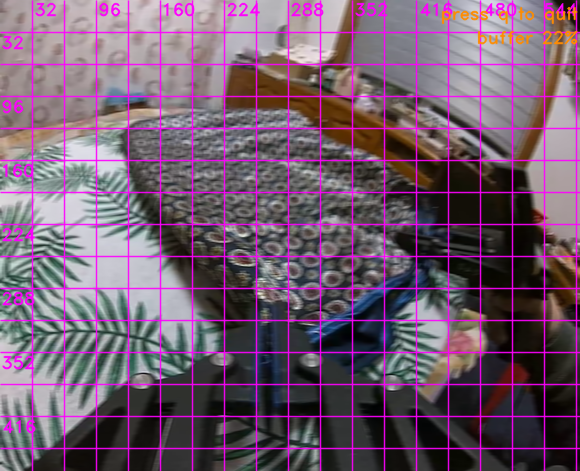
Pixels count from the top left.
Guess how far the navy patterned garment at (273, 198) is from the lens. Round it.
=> 25 cm.
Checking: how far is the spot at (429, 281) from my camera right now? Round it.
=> 25 cm.
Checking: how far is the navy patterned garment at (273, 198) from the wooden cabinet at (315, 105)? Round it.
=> 140 cm.
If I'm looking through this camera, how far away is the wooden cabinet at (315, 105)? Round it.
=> 142 cm.
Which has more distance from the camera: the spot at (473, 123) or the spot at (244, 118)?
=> The spot at (473, 123).
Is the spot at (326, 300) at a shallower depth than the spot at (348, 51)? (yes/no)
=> Yes.
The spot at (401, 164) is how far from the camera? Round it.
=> 117 cm.
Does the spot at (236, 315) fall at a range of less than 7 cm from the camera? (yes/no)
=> No.
